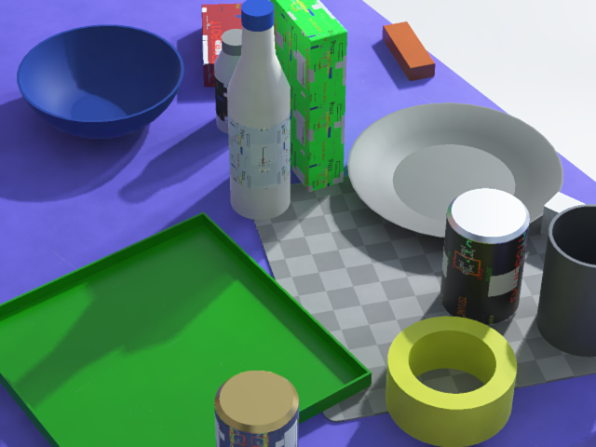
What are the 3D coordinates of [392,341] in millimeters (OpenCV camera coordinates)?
(86, 108, 1481)

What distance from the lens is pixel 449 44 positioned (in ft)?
11.304

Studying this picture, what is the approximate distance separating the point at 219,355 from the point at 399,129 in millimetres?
363

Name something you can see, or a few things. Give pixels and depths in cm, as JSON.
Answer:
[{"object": "plate", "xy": [450, 162], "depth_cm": 167.1}, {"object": "can", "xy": [483, 255], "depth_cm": 143.4}]

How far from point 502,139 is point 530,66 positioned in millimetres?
1736

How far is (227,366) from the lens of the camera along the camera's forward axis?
1452mm

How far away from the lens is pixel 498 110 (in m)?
1.749

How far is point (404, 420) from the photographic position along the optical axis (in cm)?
138.9

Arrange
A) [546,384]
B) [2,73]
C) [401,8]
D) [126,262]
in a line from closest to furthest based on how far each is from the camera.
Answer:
[546,384] → [126,262] → [2,73] → [401,8]

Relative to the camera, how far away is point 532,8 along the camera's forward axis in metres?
3.549

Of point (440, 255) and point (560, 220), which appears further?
point (440, 255)

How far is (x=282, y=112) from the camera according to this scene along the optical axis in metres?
1.533

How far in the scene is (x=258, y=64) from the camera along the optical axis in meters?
1.501

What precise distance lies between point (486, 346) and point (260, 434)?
0.262m

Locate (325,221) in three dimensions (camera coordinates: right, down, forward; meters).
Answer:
(0.027, -0.002, 1.607)

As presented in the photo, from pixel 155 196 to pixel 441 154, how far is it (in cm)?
30.0

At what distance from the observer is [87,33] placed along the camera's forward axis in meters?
1.770

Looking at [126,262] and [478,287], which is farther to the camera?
[126,262]
